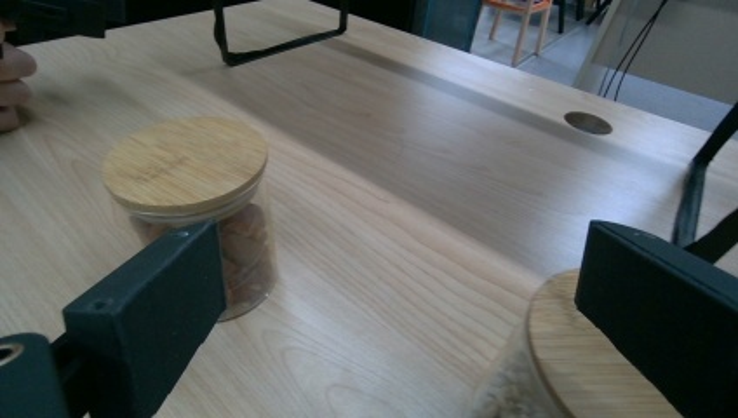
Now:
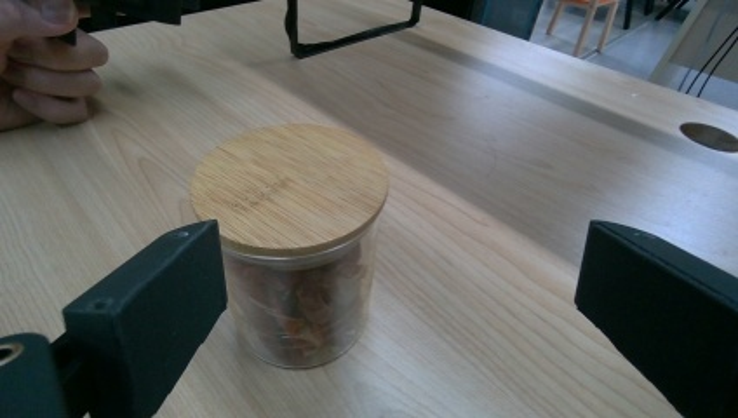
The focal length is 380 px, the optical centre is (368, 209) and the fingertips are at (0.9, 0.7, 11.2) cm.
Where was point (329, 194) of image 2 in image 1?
[216, 167]
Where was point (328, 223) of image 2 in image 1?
[212, 187]
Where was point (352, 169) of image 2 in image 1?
[238, 149]
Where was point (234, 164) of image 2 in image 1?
[140, 148]
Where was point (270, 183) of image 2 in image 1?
[169, 161]
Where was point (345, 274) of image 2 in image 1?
[236, 231]
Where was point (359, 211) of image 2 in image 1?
[238, 178]
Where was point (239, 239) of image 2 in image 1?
[138, 201]
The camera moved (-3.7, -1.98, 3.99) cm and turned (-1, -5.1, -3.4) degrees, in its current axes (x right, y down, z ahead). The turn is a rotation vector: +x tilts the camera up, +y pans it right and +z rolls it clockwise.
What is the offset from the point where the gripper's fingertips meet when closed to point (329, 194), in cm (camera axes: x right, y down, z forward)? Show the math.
Match in image 1: (216, 167)
Lens distortion: small
With the camera's turn undone = (216, 167) rotated by (1, 5.1, 3.4) degrees = (257, 154)
Shift in x = 257 − 329 = -72 px
Pixels from centre = 257 − 368 = -111 px
Depth = (focal length × move right − pixels from centre × move ahead) ÷ shift = (380 × (-3.7) − (-111) × 3.99) ÷ (-72) = (-1406 − (-442.89)) ÷ (-72) = -963.11 ÷ (-72) = 13.4 cm
Right of the camera = (x − centre x) × depth ÷ focal length = (329 − 368) × 13.4 ÷ 380 = -1.4 cm
Down from the camera = (y − centre y) × depth ÷ focal length = (194 − 209) × 13.4 ÷ 380 = -0.5 cm
From the fingertips = (right, down, depth) − fingertips = (-1.4, -0.5, 13.4) − (0.9, 0.7, 11.2) = (-2.3, -1.2, 2.2) cm
Would the fingertips close on that exact spot? no
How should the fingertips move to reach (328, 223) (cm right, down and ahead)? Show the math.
Match in image 1: (212, 187)
Lens distortion: small
With the camera's turn undone = (212, 187) rotated by (1, 5.1, 3.4) degrees = (252, 173)
Shift in x = 252 − 328 = -76 px
Pixels from centre = 252 − 368 = -116 px
Depth = (focal length × move right − pixels from centre × move ahead) ÷ shift = (380 × (-3.7) − (-116) × 3.99) ÷ (-76) = (-1406 − (-462.84)) ÷ (-76) = -943.16 ÷ (-76) = 12.4 cm
Right of the camera = (x − centre x) × depth ÷ focal length = (328 − 368) × 12.4 ÷ 380 = -1.3 cm
Down from the camera = (y − centre y) × depth ÷ focal length = (223 − 209) × 12.4 ÷ 380 = 0.5 cm
From the fingertips = (right, down, depth) − fingertips = (-1.3, 0.5, 12.4) − (0.9, 0.7, 11.2) = (-2.2, -0.2, 1.2) cm
Would the fingertips close on that exact spot? maybe
